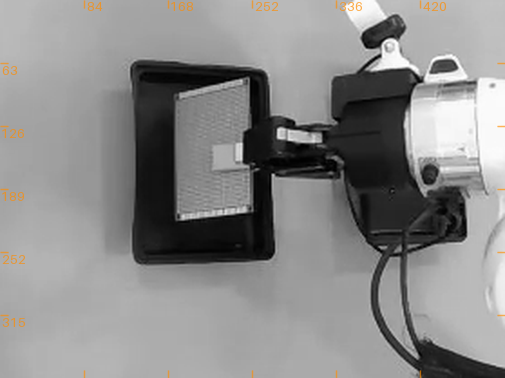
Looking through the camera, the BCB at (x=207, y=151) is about 574 millimeters away.
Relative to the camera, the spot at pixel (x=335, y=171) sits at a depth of 519 millimeters.
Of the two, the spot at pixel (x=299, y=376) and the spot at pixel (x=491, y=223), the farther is the spot at pixel (x=491, y=223).
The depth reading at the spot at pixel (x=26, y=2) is 595 millimeters.
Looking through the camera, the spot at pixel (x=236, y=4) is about 676 millimeters away.
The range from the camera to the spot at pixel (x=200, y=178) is 578 millimeters.
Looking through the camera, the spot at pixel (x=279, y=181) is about 674 millimeters away.
